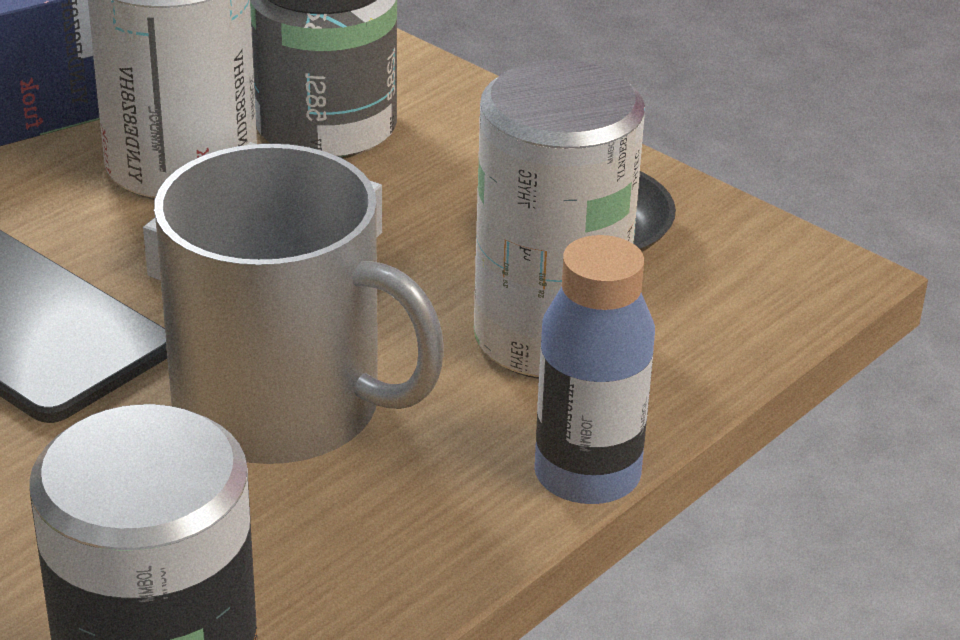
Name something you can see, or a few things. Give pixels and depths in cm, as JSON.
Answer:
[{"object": "can", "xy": [547, 191], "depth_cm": 78.2}, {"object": "bottle", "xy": [595, 374], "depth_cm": 74.2}]

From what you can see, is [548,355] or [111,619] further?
[548,355]

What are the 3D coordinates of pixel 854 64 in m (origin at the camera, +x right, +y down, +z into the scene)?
(0.497, -0.339, 2.633)

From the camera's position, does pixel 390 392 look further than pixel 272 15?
No

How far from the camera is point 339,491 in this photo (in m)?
0.782

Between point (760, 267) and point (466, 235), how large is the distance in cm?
13.7

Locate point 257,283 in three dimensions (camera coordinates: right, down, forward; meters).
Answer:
(-0.083, -0.014, 0.742)

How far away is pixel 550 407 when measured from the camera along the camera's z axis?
2.500 ft

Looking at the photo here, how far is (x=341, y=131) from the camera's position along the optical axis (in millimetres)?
965

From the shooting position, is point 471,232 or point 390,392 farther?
point 471,232

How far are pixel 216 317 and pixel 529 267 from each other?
13.2 centimetres

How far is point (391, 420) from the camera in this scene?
81.8 centimetres

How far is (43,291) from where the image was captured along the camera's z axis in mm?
871

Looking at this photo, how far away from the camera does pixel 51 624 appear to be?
62.5cm

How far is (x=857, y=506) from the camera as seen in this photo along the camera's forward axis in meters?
1.923

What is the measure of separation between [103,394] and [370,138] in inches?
8.64

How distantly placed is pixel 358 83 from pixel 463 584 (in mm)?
304

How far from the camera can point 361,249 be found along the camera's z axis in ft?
2.495
